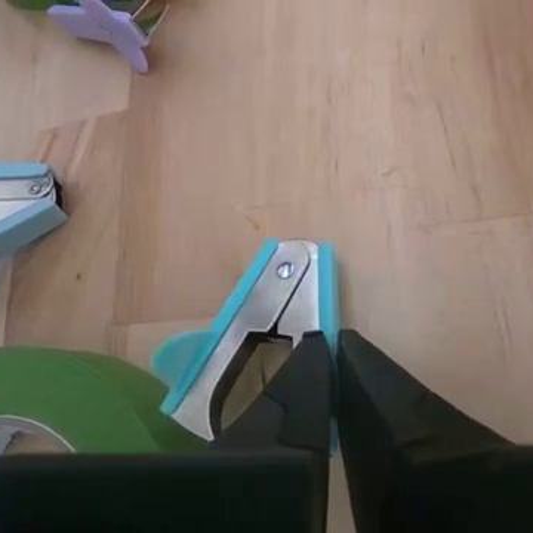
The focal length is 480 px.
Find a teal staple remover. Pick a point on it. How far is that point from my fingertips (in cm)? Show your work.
Where the fingertips would meet: pixel (332, 352), depth ~ 10.9 cm
Teal staple remover: pixel (282, 304), depth ~ 12.3 cm
Forward = object depth - fingertip depth = 12.3 - 10.9 = 1.4 cm
Right of the fingertips ~ -1.1 cm
Down from the fingertips ~ -1.0 cm
Distance = sqrt(forward**2 + right**2 + down**2) = sqrt(1.4**2 + (-1.1)**2 + (-1.0)**2) = 2.0 cm
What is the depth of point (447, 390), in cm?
11.6
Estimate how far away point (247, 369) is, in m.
0.134
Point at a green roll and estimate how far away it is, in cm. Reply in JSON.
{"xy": [74, 399], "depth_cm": 12.4}
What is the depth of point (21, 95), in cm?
19.5
